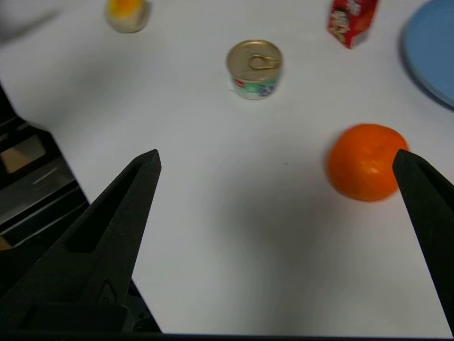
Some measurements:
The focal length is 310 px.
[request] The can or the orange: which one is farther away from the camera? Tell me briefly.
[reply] The farther one is the can.
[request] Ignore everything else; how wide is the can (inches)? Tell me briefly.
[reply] Approximately 2.4 inches.
